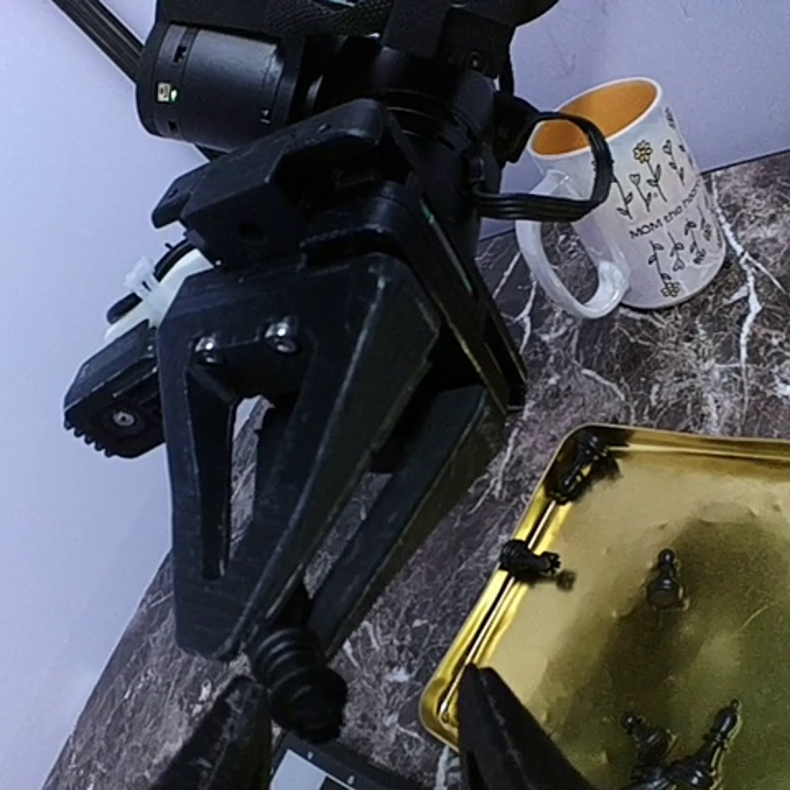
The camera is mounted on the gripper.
Q1. How far does the camera sit from the gold tray @ (772, 525)? Tell me briefly.
A1. Somewhere near 18.6 cm.

Q2. I need to center on the black pawn @ (664, 591). Shift left or right? Tell me briefly.
A2. Right for the black pawn @ (664, 591).

Q3. How far does the hand have to reach forward to get level with the black pawn @ (664, 591)? Tell me briefly.
A3. Close to 8.5 cm.

Q4. Is the gold tray @ (772, 525) positioned to the left or right of the gripper in this frame? Answer in a sentence.
A4. I'm going with right.

